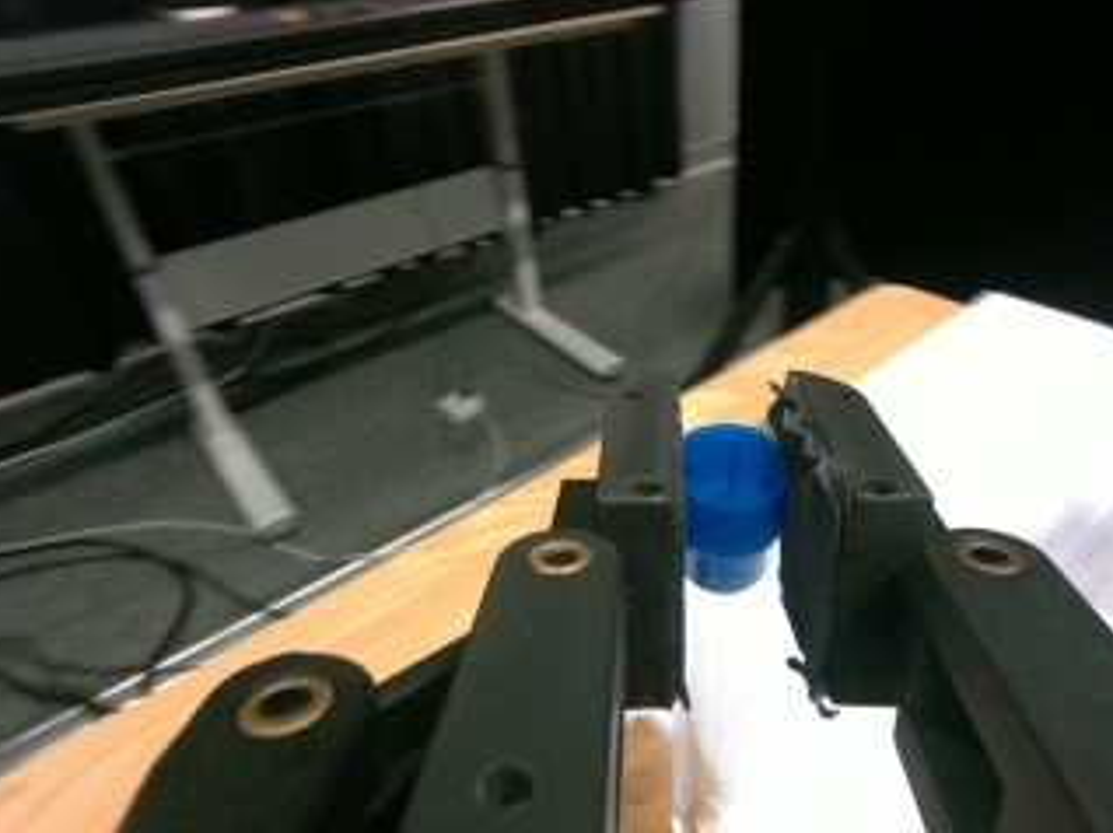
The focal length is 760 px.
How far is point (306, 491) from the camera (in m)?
1.41
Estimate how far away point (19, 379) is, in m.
1.66
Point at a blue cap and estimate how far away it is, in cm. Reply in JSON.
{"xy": [733, 456], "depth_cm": 9.0}
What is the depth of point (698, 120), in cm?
266.5
